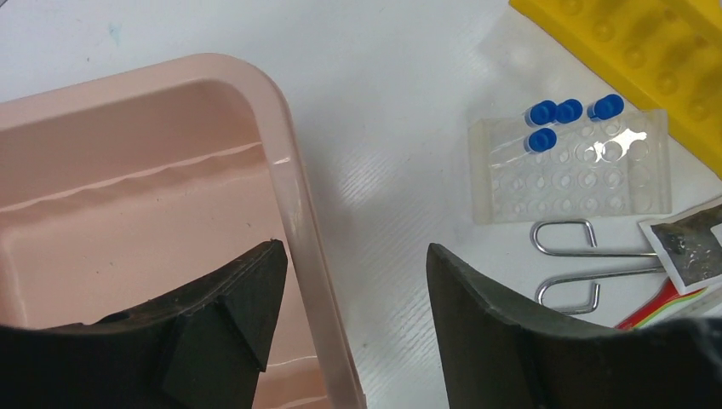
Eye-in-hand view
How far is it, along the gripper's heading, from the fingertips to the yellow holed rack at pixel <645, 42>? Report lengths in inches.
7.7 in along the approach axis.
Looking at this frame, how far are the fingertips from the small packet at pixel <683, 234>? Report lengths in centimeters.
roughly 28.4 cm
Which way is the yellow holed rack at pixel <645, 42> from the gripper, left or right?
The answer is right.
